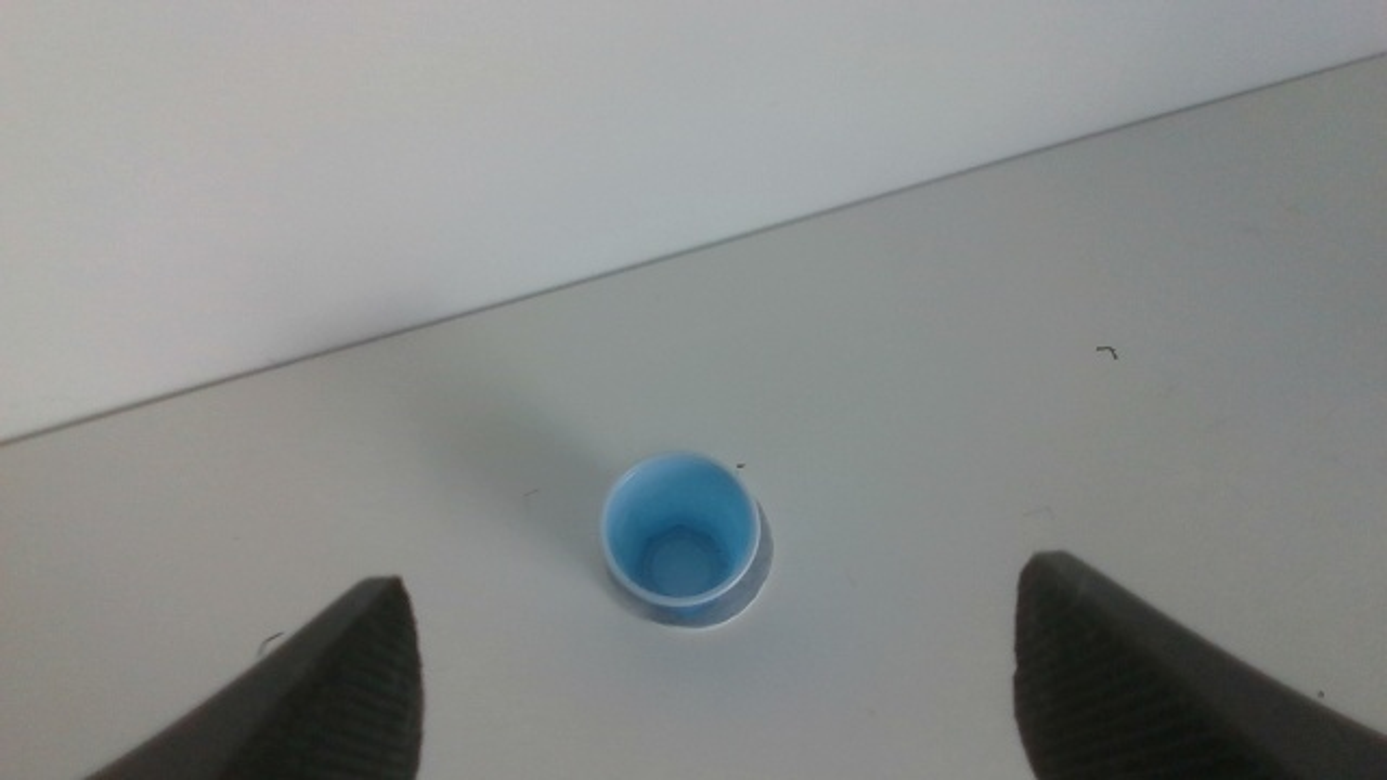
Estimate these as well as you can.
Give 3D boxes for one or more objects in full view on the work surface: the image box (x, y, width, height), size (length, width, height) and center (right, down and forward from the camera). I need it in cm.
1. blue plastic cup: [600, 453, 172, 173], [7.1, 7.0, 7.7], [-0.6, 7.8, 48.0] cm

